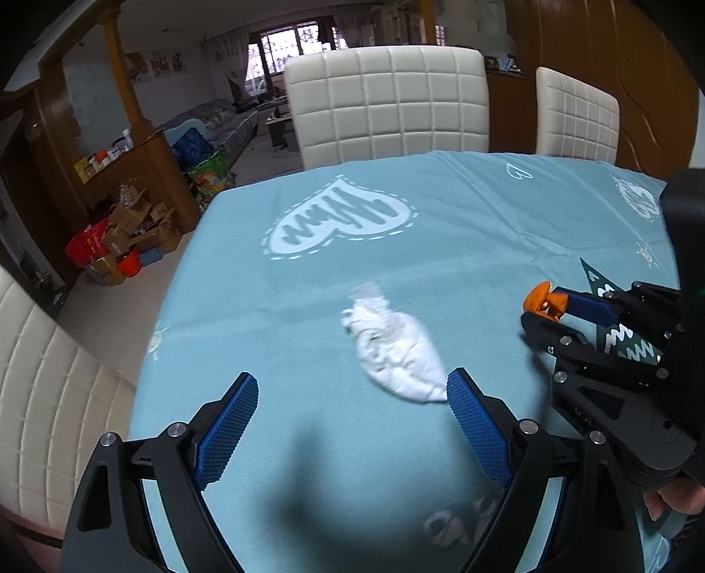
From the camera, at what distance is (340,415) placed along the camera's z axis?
6.18 inches

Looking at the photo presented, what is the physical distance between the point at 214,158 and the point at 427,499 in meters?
2.641

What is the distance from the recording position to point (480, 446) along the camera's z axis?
74 mm

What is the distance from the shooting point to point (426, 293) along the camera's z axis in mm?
213

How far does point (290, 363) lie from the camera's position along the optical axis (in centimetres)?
18.7

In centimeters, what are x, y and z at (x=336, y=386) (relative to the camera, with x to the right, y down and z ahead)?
(-1.1, 6.6, 17.1)

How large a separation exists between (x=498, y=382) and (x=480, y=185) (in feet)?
0.882

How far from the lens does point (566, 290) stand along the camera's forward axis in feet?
0.490

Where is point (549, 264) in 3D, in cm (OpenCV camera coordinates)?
(19.3, -2.4, 21.4)

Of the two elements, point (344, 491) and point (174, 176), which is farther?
point (174, 176)

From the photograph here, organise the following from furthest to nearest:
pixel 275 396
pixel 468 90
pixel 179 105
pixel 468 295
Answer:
pixel 179 105, pixel 468 90, pixel 468 295, pixel 275 396

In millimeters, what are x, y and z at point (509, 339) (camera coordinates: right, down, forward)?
(115, 38, 174)

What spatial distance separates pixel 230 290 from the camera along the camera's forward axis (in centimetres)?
24.6

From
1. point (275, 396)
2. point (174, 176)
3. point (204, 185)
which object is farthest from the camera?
point (204, 185)

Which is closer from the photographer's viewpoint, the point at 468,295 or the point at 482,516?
the point at 482,516

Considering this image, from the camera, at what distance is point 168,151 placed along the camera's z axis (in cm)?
150.9

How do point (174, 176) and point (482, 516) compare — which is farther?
point (174, 176)

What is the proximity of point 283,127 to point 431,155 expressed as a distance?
290.3 cm

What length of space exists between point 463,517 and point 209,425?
0.465 feet

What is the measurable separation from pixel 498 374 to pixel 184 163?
2697 mm

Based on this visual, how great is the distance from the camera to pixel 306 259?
0.848ft

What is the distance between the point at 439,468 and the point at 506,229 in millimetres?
239

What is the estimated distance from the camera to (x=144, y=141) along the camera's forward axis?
4.268ft
